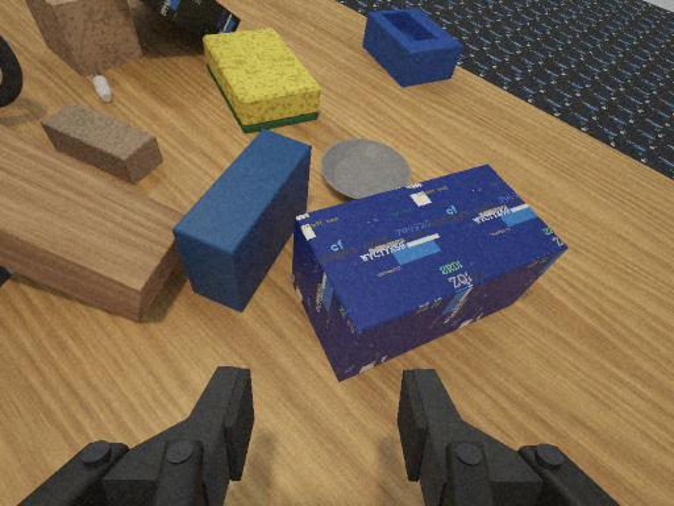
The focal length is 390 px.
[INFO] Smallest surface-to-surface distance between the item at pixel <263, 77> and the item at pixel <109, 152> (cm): 6.0 centimetres
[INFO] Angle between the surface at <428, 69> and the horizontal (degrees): 90°
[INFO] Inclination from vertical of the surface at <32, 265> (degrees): 0°
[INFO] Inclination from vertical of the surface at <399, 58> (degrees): 0°
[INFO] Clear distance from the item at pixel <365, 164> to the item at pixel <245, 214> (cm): 2.1 centimetres
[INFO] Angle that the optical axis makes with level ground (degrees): 53°
